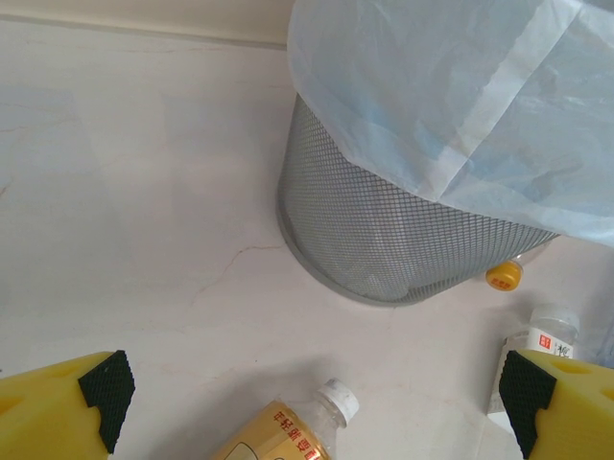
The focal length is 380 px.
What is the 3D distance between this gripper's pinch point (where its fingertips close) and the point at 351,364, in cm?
24.6

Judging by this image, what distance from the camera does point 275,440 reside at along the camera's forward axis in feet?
0.771

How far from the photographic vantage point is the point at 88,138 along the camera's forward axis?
14.48 inches

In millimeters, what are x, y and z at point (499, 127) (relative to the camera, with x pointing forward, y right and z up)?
(123, 63, 33)

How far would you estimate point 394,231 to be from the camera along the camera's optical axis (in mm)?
243

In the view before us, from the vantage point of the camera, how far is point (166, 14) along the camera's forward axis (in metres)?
0.463

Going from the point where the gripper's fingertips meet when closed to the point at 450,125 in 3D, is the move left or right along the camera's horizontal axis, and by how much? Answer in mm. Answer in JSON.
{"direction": "right", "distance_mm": 48}

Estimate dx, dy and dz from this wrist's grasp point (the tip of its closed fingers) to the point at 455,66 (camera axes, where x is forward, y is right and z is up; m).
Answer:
(0.023, 0.045, 0.086)

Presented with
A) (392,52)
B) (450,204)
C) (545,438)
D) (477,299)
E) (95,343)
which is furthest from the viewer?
(477,299)

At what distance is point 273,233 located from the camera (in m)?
0.367

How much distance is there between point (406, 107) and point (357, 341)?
0.244 meters

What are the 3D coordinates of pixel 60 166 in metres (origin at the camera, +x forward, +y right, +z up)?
(0.347, -0.229, 0.059)

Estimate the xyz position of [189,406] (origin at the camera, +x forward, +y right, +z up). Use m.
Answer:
(0.279, -0.088, -0.132)

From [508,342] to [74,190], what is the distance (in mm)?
425

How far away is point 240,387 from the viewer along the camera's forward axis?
0.963ft

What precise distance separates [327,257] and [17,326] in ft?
0.789

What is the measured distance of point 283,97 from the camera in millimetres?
460

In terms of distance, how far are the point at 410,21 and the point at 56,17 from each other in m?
0.489

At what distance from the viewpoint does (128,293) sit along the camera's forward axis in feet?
1.009

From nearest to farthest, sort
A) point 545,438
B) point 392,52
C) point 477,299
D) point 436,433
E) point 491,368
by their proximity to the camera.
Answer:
point 545,438
point 392,52
point 436,433
point 491,368
point 477,299

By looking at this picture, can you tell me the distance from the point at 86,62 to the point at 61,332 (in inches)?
11.78

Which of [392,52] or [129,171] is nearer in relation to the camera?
[392,52]

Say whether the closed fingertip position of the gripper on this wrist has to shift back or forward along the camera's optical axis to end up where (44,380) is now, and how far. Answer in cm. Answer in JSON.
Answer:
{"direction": "back", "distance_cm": 1.9}

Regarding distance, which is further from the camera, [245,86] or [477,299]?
[245,86]

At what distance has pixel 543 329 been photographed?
0.362 metres

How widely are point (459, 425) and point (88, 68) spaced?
51.3cm
